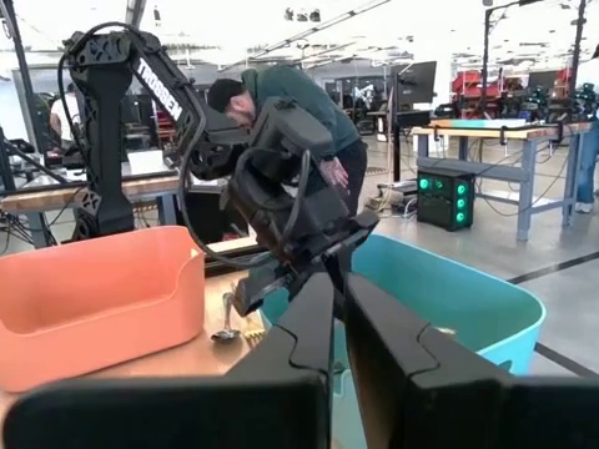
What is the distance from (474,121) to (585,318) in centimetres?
173.1

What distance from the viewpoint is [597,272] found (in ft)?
7.700

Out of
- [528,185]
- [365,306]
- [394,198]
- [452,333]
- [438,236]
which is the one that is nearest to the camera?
[365,306]

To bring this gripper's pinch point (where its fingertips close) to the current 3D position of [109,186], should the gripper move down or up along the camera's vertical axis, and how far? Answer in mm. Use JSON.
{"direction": "up", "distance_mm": 78}

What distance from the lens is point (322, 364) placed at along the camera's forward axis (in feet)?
0.201

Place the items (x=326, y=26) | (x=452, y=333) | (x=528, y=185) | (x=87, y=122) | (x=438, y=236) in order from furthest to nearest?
(x=326, y=26) > (x=438, y=236) > (x=528, y=185) > (x=87, y=122) > (x=452, y=333)

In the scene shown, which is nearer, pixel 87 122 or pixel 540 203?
pixel 87 122

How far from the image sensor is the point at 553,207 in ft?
9.823

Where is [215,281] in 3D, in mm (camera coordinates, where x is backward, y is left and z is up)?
(-720, 149, -101)

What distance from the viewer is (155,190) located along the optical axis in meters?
1.598

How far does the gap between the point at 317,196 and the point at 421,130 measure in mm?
3276

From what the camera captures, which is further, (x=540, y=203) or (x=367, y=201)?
(x=367, y=201)

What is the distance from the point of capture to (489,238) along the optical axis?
2989mm

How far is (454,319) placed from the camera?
1.453 ft

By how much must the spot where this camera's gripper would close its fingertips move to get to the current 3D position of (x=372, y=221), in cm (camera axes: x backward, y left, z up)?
(-35.1, -7.3, 2.2)

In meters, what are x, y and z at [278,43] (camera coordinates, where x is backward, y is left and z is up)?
(-4.968, 0.252, 2.230)

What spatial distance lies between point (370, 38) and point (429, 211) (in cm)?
258.9

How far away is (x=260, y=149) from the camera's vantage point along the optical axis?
1.394 feet

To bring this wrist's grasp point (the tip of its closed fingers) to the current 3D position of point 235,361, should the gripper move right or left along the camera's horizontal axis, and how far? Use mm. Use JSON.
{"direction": "left", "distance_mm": 86}

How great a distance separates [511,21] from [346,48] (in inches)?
71.53

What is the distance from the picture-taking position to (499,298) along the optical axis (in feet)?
1.263

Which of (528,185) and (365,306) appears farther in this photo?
(528,185)

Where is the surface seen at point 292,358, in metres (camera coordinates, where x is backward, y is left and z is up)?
(-0.062, 0.001, -0.021)

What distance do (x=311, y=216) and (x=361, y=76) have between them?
491.1cm

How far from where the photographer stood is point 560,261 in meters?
2.527

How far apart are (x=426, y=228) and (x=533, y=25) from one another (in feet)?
7.763

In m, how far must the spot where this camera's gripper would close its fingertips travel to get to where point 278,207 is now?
0.323
